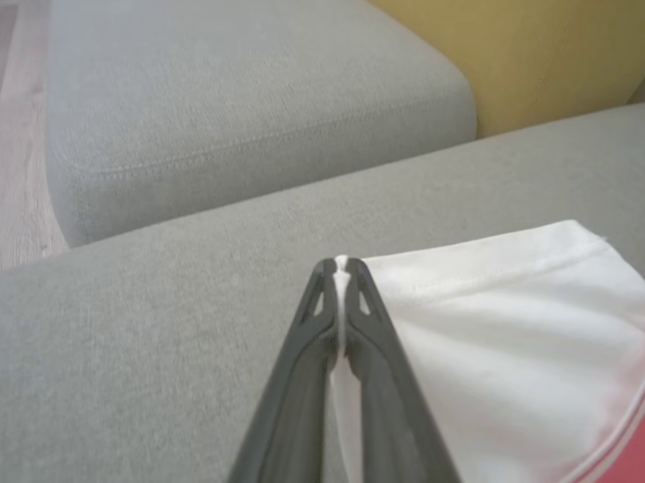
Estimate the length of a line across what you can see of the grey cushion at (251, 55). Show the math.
Real span ≈ 51.7 cm
Opposite edges: (48, 110), (390, 19)
Span in the image = √((390 - 48)² + (110 - 19)²) = 354 px
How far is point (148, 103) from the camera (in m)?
0.37
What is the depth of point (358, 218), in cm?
25.7
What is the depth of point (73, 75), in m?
0.41
